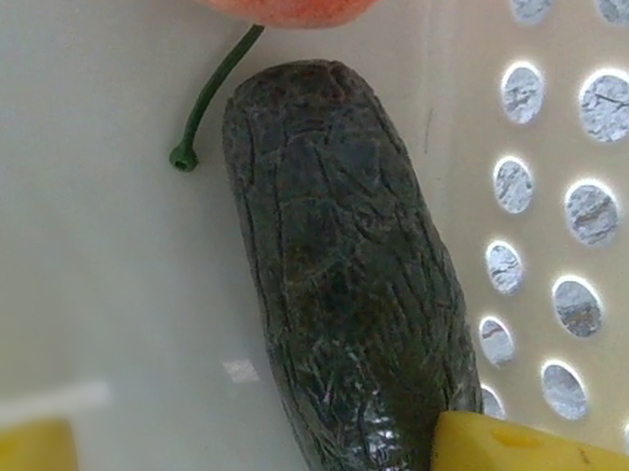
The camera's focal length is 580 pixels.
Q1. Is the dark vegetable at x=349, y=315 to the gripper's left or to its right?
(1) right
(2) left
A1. 1

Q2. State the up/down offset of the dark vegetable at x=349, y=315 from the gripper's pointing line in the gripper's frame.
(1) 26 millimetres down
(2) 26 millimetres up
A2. 2

